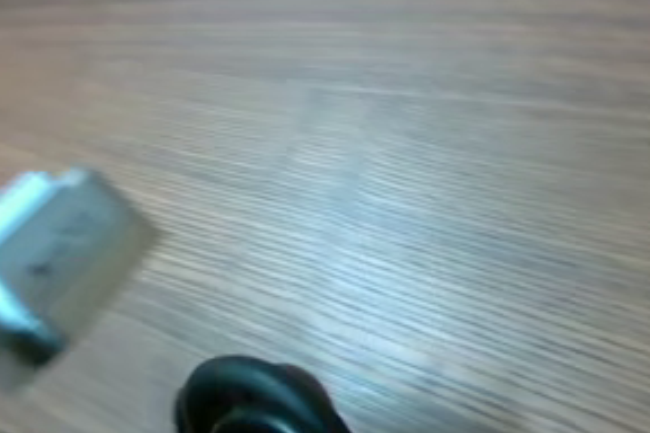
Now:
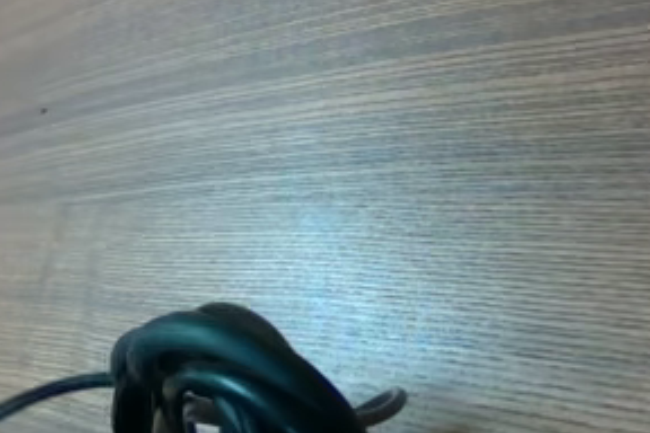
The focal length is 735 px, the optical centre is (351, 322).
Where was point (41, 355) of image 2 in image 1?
[263, 260]
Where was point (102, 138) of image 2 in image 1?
[384, 24]
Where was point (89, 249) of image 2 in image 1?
[350, 149]
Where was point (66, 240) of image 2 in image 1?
[316, 133]
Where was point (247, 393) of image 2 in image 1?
on the gripper
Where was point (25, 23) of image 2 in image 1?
out of view
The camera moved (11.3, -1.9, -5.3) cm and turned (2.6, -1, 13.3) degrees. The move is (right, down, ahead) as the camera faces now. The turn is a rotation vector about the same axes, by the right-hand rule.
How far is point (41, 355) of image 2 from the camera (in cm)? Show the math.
In image 1: (263, 260)
Lens distortion: small
Without the rotation = (263, 260) rotated by (-2.6, 1, -13.3) degrees = (268, 314)
Disparity in x = 268 − 41 = 227 px
Pixels from centre = 268 − 351 = -83 px
Depth = (focal length × move right − pixels from centre × move ahead) / disparity = (735 × 11.3 − (-83) × (-5.3)) / 227 = (8305.5 − 439.9) / 227 = 7865.6 / 227 = 34.7 cm
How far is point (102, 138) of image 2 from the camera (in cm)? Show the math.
In image 1: (384, 24)
Lens distortion: small
Without the rotation = (384, 24) rotated by (-2.6, 1, -13.3) degrees = (332, 61)
Disparity in x = 332 − 102 = 230 px
Pixels from centre = 332 − 351 = -19 px
Depth = (focal length × move right − pixels from centre × move ahead) / disparity = (735 × 11.3 − (-19) × (-5.3)) / 230 = (8305.5 − 100.7) / 230 = 8204.8 / 230 = 35.7 cm
